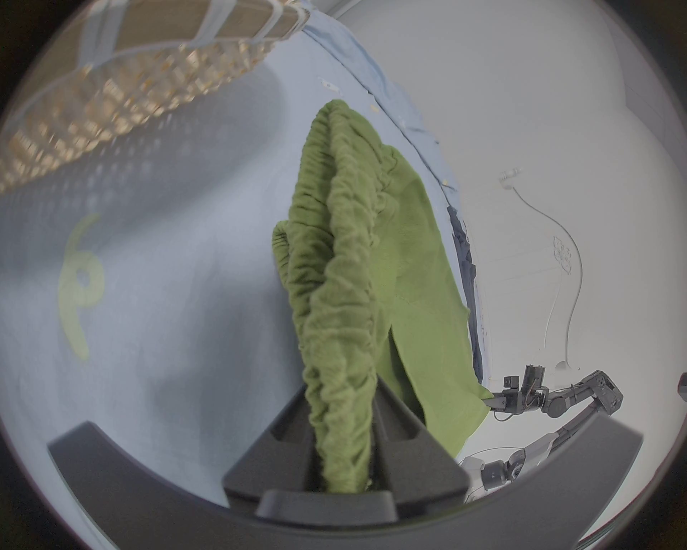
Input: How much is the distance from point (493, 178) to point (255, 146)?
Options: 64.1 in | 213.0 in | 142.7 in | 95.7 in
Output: 64.1 in
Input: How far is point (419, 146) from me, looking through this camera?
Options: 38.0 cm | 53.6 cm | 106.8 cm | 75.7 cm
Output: 53.6 cm
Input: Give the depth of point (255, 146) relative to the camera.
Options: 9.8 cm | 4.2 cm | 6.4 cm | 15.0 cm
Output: 9.8 cm
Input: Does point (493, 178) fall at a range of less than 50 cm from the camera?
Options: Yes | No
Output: No
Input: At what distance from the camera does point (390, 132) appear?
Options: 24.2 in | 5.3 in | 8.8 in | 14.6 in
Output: 14.6 in
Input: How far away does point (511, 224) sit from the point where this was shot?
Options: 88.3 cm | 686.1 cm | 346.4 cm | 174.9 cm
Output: 88.3 cm
